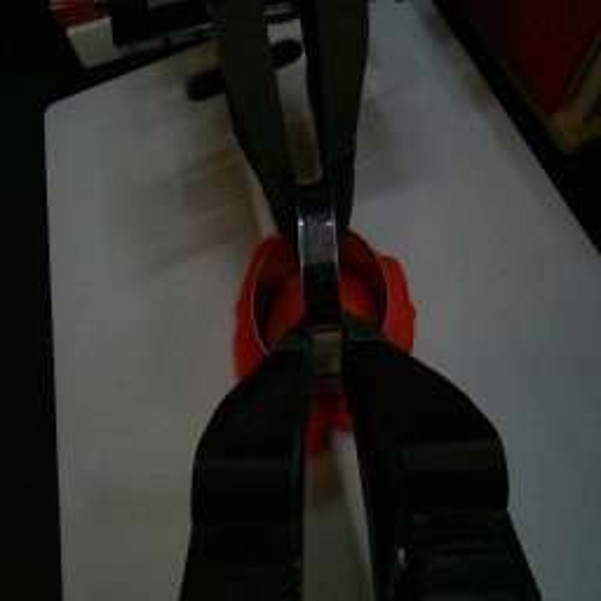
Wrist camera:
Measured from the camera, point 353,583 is 6 inches away.
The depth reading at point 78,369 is 7 inches.
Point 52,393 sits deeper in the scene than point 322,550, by 1 inch.
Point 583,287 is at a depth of 7 inches.
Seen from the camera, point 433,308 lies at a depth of 7 inches.
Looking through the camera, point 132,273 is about 8 inches away.
